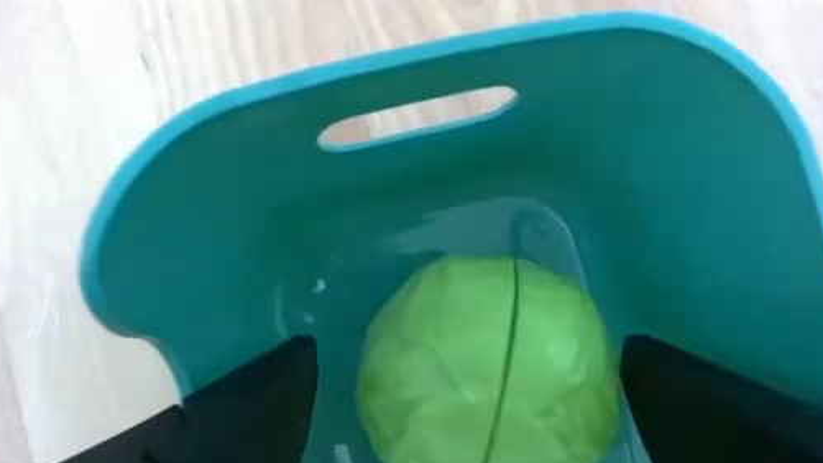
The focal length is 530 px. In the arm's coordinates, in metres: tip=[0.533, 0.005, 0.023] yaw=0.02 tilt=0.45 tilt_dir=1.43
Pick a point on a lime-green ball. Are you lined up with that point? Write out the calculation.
Lime-green ball: pixel (490, 380)
Where the gripper would land: (475, 363)
Error right in the image ≈ -0.001 m
Error up in the image ≈ 0.000 m
Image right, in the arm's axes = (cos(yaw), sin(yaw)) = (cos(0.02), sin(0.02)) = (1.000, 0.020)
Image up, in the arm's axes = (-sin(yaw), cos(yaw)) = (-0.020, 1.000)
Move = error right × image right + error up × image up = -0.001 × (1.000, 0.020) + 0.000 × (-0.020, 1.000) = (-0.001, 0.000) m
Target = tip + move = (0.533, 0.005) + (-0.001, 0.000) = (0.532, 0.005) m
Distance to move = √((-0.001)² + 0.000²) = 0.001 m
Lined up (within 0.02 m)? 0.001 < 0.02, so yes
